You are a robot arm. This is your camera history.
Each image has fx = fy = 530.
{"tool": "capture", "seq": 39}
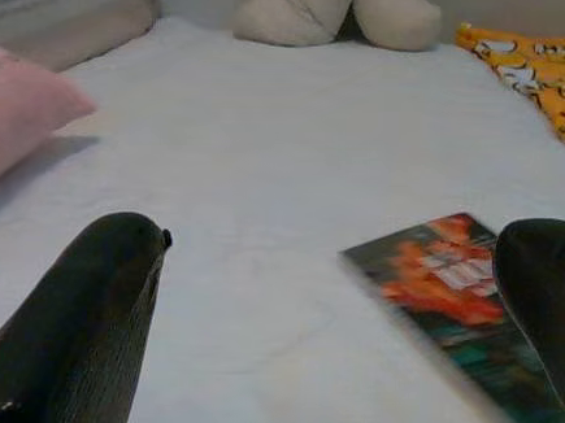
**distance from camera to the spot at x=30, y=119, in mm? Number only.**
487

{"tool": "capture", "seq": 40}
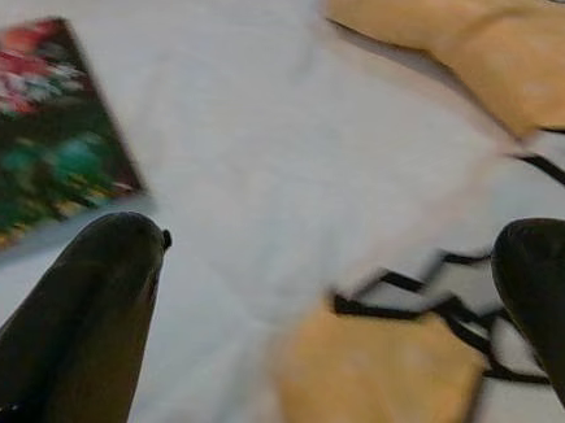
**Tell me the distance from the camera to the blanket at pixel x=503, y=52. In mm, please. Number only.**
301

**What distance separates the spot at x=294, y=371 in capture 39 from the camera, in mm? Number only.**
335

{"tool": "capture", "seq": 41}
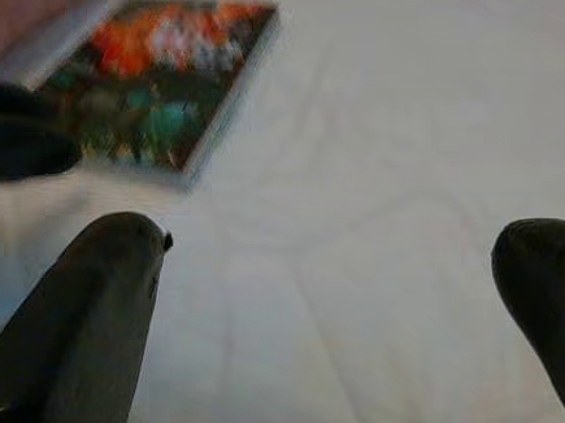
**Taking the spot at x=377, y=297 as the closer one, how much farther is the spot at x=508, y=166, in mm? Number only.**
45

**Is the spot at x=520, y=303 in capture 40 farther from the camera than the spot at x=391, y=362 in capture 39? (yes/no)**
no

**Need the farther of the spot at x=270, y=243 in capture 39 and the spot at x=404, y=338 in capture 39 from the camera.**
spot at x=270, y=243 in capture 39

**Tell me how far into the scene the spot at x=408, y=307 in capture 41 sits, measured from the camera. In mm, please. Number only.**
256

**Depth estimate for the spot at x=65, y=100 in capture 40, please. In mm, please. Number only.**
330

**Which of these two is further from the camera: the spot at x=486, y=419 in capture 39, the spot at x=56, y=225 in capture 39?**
spot at x=56, y=225 in capture 39

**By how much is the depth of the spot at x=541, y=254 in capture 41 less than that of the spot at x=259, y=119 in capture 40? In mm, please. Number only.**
243

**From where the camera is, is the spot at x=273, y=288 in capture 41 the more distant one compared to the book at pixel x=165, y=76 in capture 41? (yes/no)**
no

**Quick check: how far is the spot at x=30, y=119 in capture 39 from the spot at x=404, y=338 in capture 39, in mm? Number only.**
379

